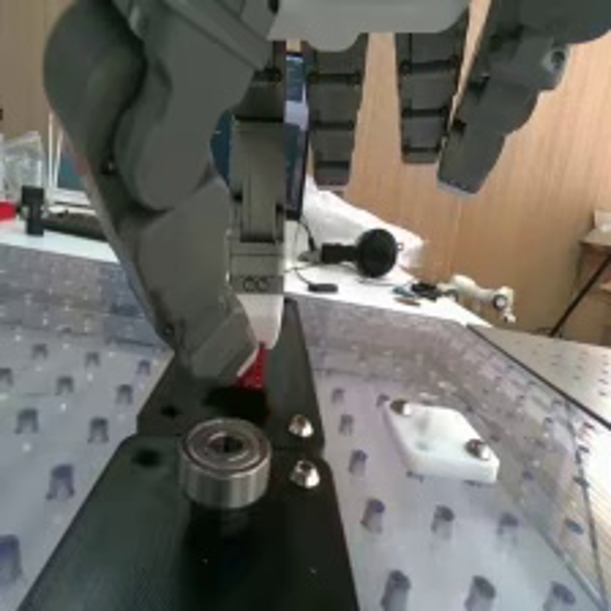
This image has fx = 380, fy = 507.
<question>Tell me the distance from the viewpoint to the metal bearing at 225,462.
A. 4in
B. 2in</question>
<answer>A</answer>
